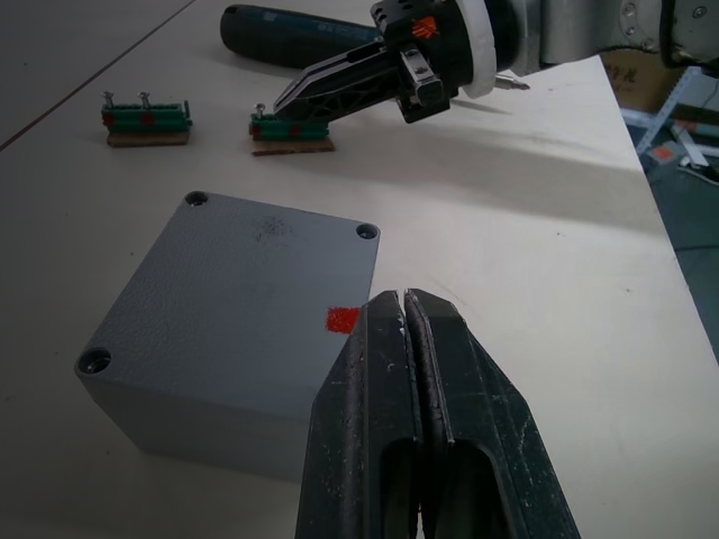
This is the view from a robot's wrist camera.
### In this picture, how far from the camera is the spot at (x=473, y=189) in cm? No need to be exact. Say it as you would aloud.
twenty-seven centimetres

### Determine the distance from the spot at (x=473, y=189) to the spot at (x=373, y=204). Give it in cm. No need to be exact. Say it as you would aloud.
seven centimetres

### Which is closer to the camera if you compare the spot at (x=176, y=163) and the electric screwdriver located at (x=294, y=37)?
the spot at (x=176, y=163)

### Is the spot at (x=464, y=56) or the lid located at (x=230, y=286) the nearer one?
the lid located at (x=230, y=286)

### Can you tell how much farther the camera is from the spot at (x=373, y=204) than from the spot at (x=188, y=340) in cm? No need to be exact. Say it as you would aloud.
thirteen centimetres

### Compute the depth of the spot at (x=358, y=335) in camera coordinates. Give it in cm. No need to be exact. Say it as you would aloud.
eight centimetres

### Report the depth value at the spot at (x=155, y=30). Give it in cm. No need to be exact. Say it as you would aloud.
thirty-six centimetres

